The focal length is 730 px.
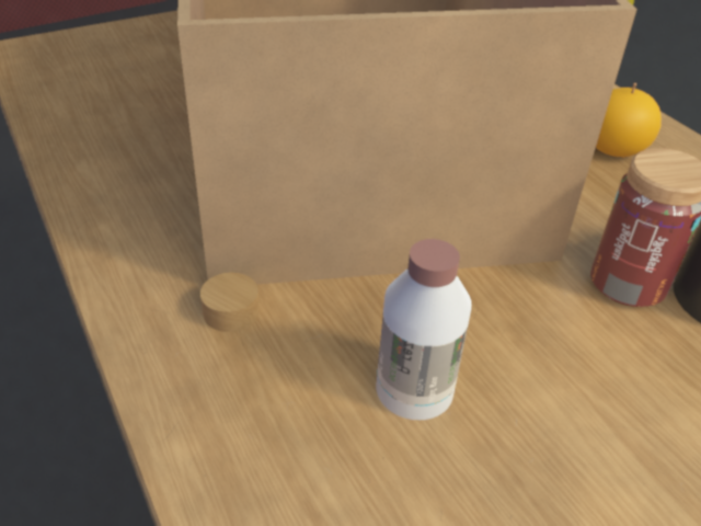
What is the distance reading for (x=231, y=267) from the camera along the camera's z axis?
1.908ft

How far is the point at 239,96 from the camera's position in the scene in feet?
1.594

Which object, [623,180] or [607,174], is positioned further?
[607,174]

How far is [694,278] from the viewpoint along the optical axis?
22.70 inches

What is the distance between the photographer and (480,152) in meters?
0.547

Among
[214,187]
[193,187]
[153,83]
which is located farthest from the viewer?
[153,83]

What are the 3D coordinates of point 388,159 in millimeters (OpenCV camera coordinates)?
(28, -76, 538)

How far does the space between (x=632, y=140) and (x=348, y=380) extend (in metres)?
0.399

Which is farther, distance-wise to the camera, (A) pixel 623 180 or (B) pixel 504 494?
(A) pixel 623 180

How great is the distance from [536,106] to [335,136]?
14.6cm

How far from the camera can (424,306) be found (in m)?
0.442

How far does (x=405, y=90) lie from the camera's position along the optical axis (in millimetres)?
503

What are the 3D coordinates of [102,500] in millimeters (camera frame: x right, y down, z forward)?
(-422, 403, 1237)

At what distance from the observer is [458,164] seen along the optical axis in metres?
0.551

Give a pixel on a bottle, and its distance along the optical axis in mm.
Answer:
[423, 333], 446 mm

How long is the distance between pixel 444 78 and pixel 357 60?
63 millimetres

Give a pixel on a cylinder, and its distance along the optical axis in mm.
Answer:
(230, 301), 549 mm

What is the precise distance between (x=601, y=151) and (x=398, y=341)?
0.409 meters

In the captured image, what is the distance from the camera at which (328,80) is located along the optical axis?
0.489m

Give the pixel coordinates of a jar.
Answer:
[651,226]
